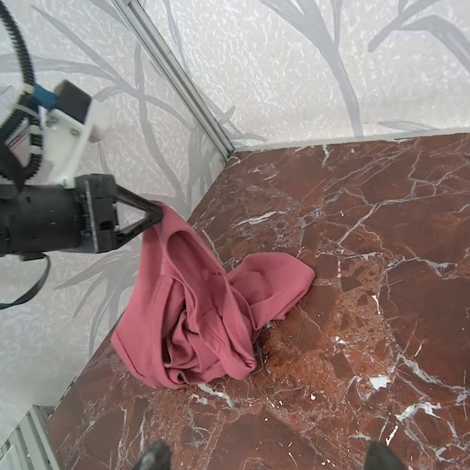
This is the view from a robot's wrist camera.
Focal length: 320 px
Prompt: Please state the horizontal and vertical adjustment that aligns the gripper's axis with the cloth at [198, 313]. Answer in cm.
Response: left: 8.1 centimetres; down: 14.3 centimetres

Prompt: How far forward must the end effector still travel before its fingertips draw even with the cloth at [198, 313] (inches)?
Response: 11.4 inches

